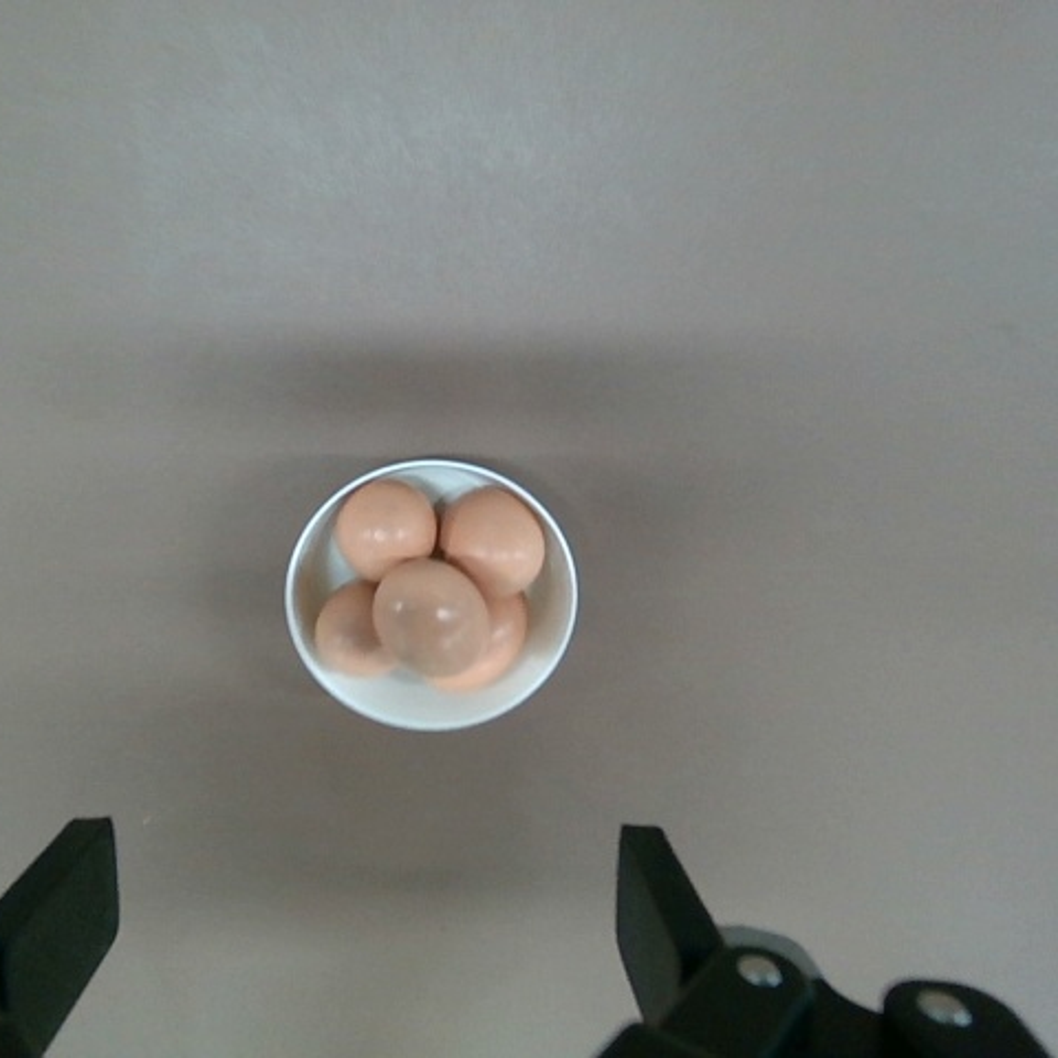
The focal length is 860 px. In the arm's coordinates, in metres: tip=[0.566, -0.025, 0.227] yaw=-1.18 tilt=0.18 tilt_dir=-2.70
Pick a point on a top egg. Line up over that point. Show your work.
Top egg: at (384, 530)
Where the gripper would land: (394, 548)
Error right in the image ~ -0.004 m
Error up in the image ~ 0.007 m
Image right, in the arm's axes = (cos(yaw), sin(yaw)) = (cos(-1.18), sin(-1.18)) = (0.381, -0.925)
Image up, in the arm's axes = (-sin(yaw), cos(yaw)) = (0.925, 0.381)
Move = error right * image right + error up * image up = -0.004 * (0.381, -0.925) + 0.007 * (0.925, 0.381) = (0.005, 0.006) m
New position = tip + move = (0.566, -0.025) + (0.005, 0.006) = (0.571, -0.019) m
Distance to move = sqrt(0.005**2 + 0.006**2) = 0.008 m
Lined up before the move (within 0.02 m)? 0.008 < 0.02, so yes
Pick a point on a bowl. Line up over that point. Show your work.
Bowl: at (397, 699)
Where the gripper would land: (394, 548)
Error right in the image ~ 0.001 m
Error up in the image ~ -0.075 m
Image right, in the arm's axes = (cos(yaw), sin(yaw)) = (cos(-1.18), sin(-1.18)) = (0.381, -0.925)
Image up, in the arm's axes = (-sin(yaw), cos(yaw)) = (0.925, 0.381)
Move = error right * image right + error up * image up = 0.001 * (0.381, -0.925) + (-0.075) * (0.925, 0.381) = (-0.069, -0.029) m
New position = tip + move = (0.566, -0.025) + (-0.069, -0.029) = (0.497, -0.054) m
Distance to move = sqrt((-0.069)**2 + (-0.029)**2) = 0.075 m
Lined up before the move (within 0.02 m)? 0.075 >= 0.02, so no
